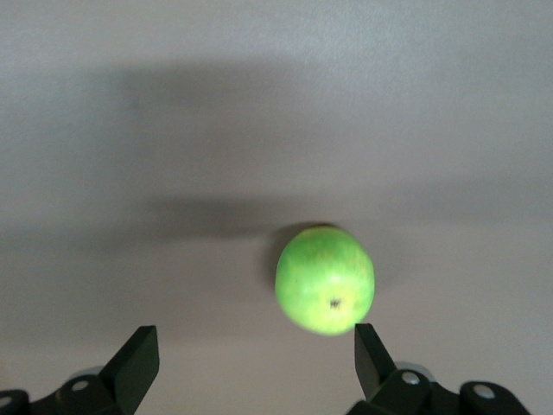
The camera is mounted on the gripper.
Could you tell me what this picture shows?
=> A green apple sits on a plain grey surface, with the two black fingers of a gripper reaching in from the bottom of the view.
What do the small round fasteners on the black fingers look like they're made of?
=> Silvery metal
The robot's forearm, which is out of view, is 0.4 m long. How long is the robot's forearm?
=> The robot's forearm is 0.4 m long.
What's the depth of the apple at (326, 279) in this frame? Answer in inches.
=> 9.4
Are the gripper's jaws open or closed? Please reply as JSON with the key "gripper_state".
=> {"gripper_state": "open"}
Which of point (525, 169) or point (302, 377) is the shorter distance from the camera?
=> point (525, 169)
